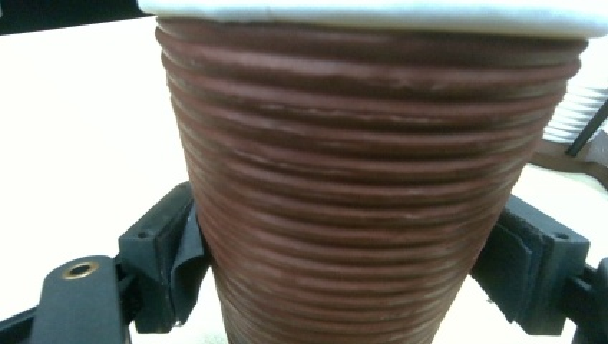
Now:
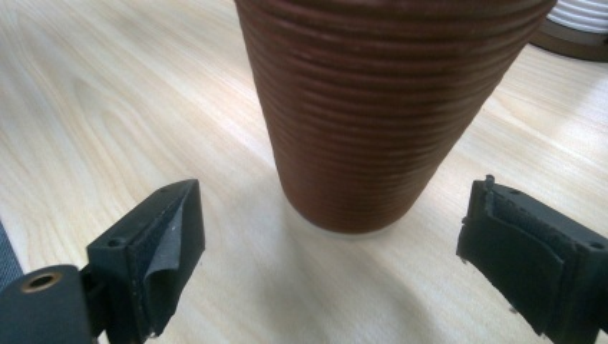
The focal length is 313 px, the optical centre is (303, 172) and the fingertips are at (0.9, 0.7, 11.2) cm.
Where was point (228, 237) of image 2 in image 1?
out of view
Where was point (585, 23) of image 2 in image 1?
[549, 133]
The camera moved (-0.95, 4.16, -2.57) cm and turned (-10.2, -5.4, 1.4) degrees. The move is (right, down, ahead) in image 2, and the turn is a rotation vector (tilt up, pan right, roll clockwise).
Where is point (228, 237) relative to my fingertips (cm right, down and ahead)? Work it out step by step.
In image 1: out of view, so can't triangulate
Depth by eye ≈ 13.6 cm
Right of the camera = (x - centre x) * depth / focal length = (228 - 303) * 13.6 / 313 = -3.3 cm
Down from the camera = (y - centre y) * depth / focal length = (237 - 172) * 13.6 / 313 = 2.8 cm
Offset = (right, down, depth) - fingertips = (-3.3, 2.8, 13.6) - (0.9, 0.7, 11.2) = (-4.2, 2.1, 2.4) cm
Between the fingers? no
